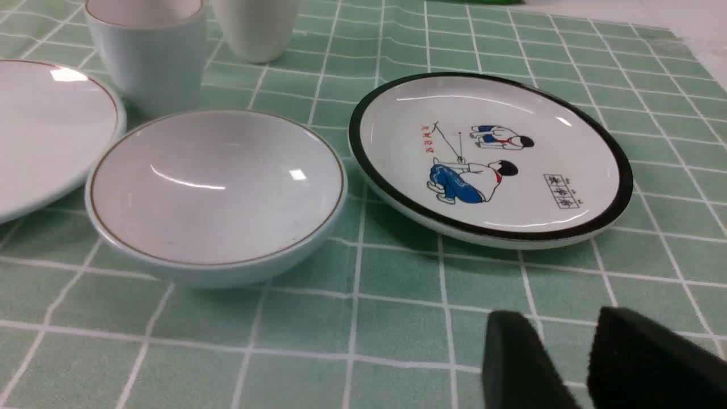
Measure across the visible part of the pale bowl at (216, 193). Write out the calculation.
Physical size ≈ 13.7 cm
Edges: (84, 199), (346, 199)
Size in pixels = 346 − 84 = 262 px
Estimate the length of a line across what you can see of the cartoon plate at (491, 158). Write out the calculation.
Physical size ≈ 19.9 cm
Edges: (351, 117), (627, 204)
Size in pixels = √((627 − 351)² + (204 − 117)²) = 289 px
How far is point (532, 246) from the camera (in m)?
0.315
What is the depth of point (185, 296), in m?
0.286
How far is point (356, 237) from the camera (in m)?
0.334
